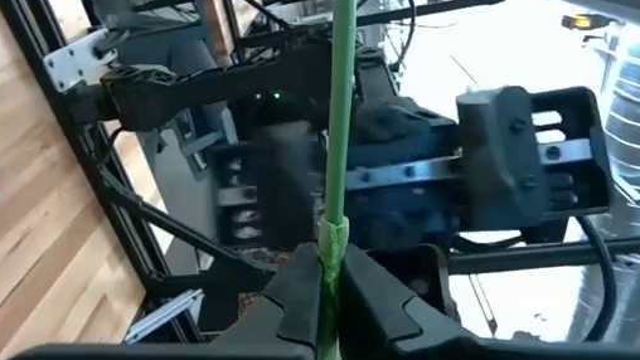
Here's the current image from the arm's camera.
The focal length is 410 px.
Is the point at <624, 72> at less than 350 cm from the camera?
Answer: yes
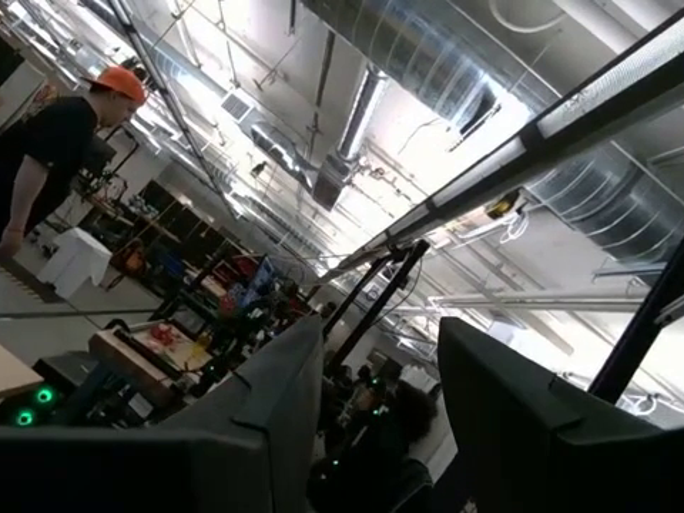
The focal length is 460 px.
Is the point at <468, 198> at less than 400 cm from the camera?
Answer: yes
